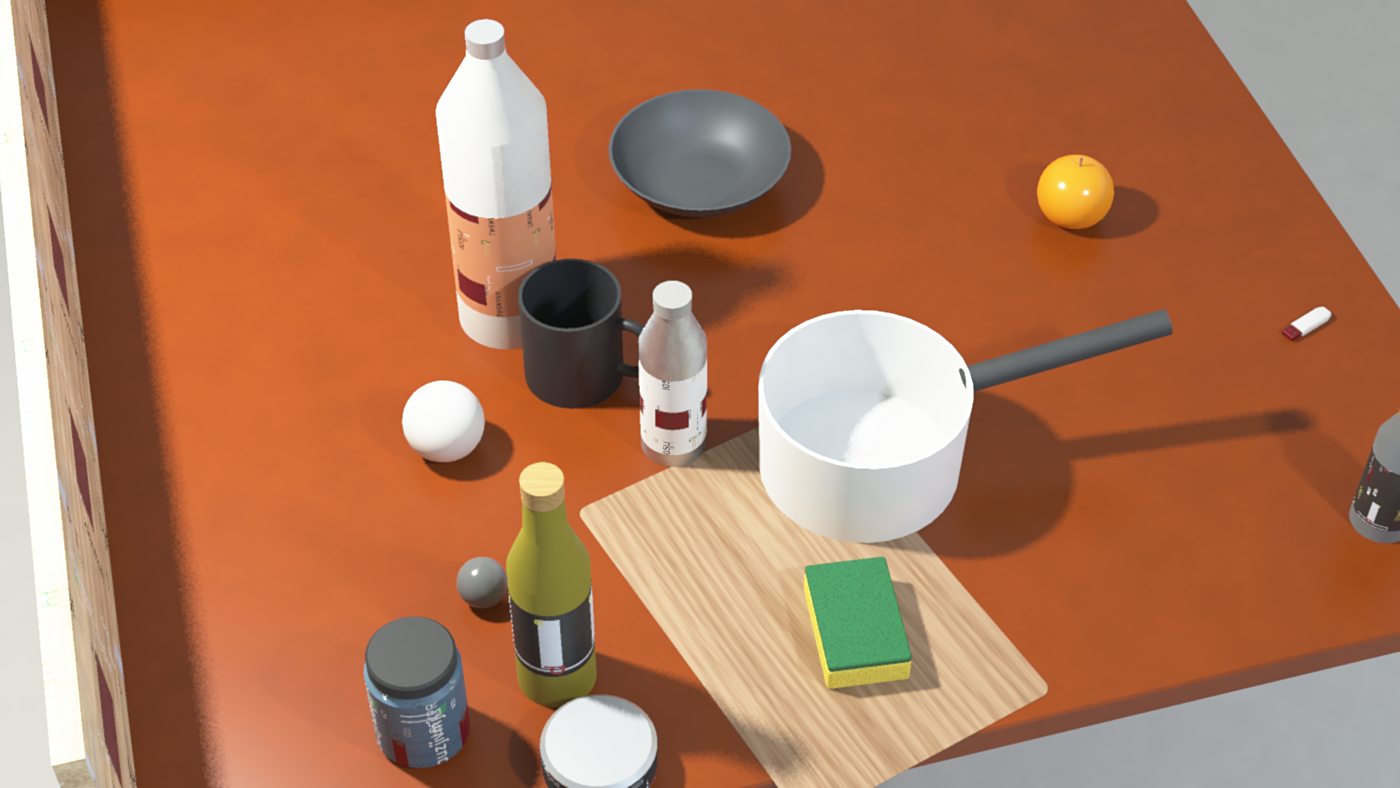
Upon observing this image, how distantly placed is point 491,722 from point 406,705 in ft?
0.35

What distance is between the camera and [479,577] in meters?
1.66

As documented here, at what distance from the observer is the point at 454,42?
7.078 feet

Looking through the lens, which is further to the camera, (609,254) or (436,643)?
(609,254)

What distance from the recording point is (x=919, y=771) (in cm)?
261.0

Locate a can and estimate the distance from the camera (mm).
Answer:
[599,745], 1560 mm

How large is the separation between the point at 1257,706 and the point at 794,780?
4.141 feet

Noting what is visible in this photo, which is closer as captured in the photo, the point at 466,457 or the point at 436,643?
the point at 436,643

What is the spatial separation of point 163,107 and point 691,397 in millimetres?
687

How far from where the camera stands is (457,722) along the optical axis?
5.141 ft

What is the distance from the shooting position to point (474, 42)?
1.66m

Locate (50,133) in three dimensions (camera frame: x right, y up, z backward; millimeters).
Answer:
(-589, 236, -1959)

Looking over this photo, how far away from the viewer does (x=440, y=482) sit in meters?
1.77

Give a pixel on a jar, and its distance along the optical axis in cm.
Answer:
(416,692), 151.6 cm

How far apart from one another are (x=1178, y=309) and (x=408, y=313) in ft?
2.23

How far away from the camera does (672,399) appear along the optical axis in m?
1.72

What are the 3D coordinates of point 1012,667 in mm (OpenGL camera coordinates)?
(239, -209, -1649)

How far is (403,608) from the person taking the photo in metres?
1.69

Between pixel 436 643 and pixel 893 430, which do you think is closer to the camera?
pixel 436 643
